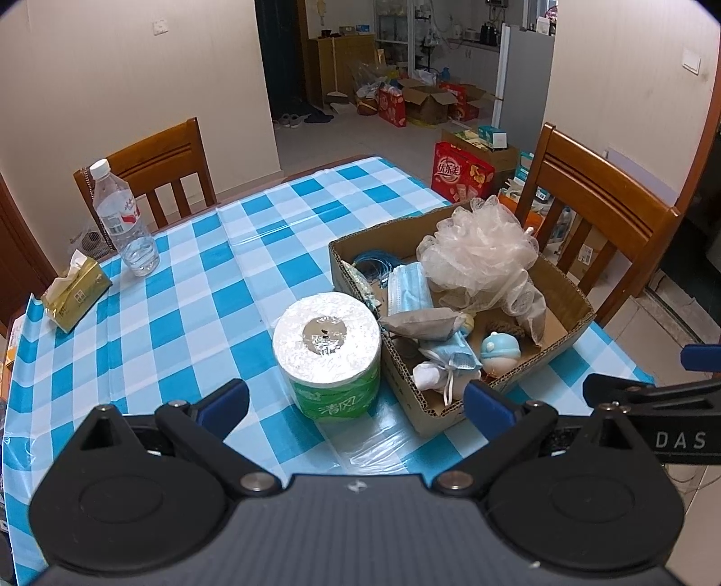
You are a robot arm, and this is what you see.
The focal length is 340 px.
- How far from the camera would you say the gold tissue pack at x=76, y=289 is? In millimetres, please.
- Depth: 432 millimetres.
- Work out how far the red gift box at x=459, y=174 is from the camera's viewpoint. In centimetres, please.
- The camera is 176.6 centimetres from the red gift box at x=459, y=174.
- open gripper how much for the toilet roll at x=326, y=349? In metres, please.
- It measures about 0.090 metres.
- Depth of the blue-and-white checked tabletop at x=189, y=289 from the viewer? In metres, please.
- 0.486 metres.
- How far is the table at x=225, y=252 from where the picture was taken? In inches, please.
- Close to 21.2 inches.
